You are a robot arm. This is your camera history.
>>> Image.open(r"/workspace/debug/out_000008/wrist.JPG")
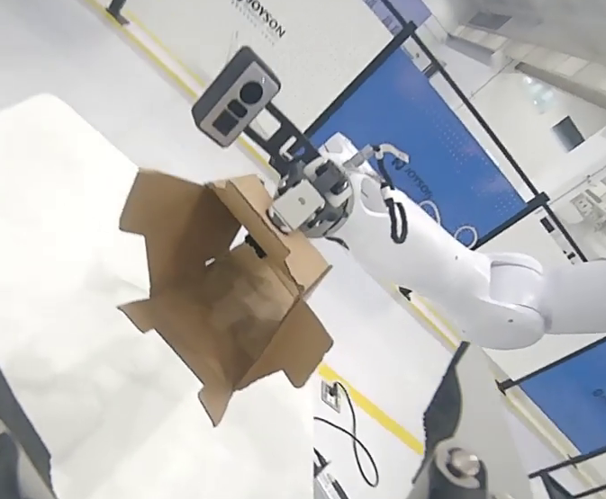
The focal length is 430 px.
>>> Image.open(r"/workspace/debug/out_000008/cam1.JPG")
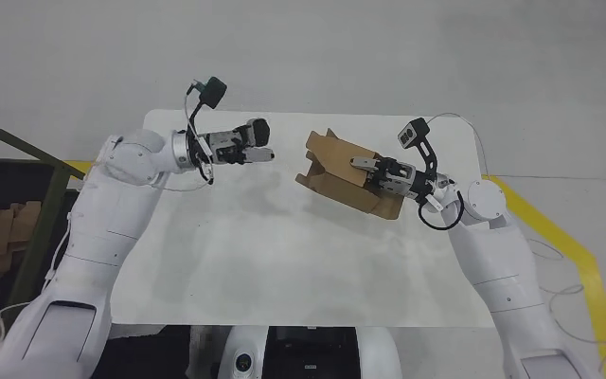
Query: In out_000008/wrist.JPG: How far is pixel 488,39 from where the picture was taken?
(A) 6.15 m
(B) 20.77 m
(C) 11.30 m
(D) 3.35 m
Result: A
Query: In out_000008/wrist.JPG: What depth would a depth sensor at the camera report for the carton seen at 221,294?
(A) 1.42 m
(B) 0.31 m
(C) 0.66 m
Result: B
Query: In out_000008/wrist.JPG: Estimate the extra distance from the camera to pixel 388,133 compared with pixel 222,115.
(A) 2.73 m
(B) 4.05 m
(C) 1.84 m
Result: A
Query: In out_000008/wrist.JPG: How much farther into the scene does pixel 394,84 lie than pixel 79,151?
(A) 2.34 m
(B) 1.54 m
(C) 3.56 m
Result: A
